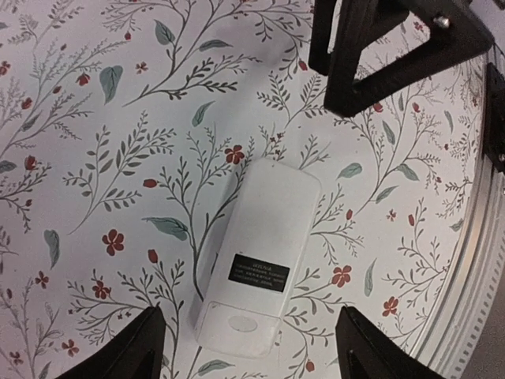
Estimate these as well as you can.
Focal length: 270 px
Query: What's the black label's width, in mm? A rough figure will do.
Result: 16 millimeters
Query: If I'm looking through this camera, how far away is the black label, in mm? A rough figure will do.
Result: 161 millimeters
